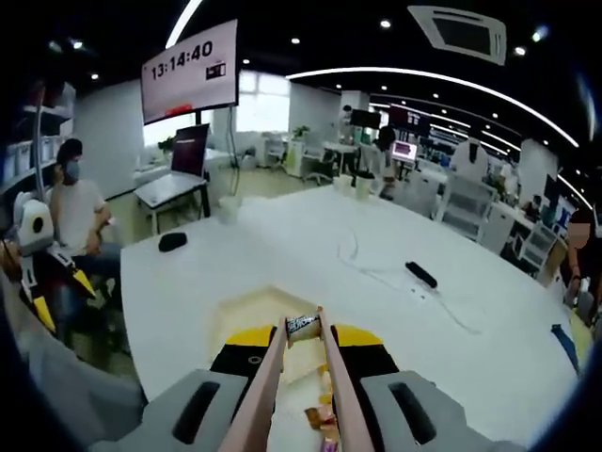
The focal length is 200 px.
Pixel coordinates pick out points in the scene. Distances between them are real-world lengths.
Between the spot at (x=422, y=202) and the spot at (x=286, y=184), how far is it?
Estimated: 240.1 centimeters.
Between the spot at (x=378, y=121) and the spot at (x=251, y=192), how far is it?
Estimated: 270.6 centimeters.
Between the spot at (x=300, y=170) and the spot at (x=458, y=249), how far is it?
Estimated: 353.3 centimeters.
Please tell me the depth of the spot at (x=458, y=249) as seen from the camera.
I'd say 63.9 centimeters.
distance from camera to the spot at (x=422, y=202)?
Maybe 222.7 centimeters.
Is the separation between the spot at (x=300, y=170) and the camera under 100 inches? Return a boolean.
false
